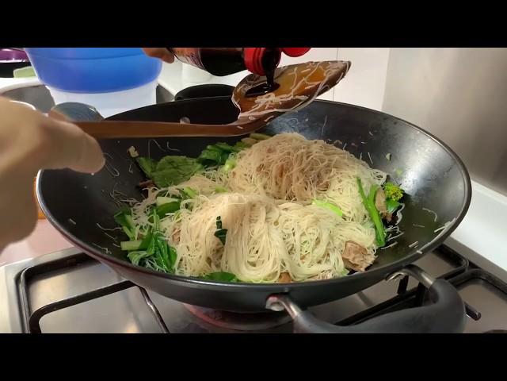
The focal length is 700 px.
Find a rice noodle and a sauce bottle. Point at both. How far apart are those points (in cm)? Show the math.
Rice noodle: pixel (272, 212), depth ~ 63.5 cm
Sauce bottle: pixel (238, 62), depth ~ 61.7 cm
Difference in the image plane ~ 13.6 cm
Depth difference = 63.5 - 61.7 = 1.8 cm
Total distance = sqrt(difference in the image plane**2 + depth difference**2) = sqrt(13.6**2 + 1.8**2) = 13.7 cm
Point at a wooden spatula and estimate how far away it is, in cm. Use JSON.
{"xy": [249, 109], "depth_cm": 64.3}
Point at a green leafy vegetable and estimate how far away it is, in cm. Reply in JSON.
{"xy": [373, 212], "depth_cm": 64.9}
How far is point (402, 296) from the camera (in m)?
0.576
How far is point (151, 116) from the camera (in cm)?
68.8
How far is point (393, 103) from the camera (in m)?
0.725
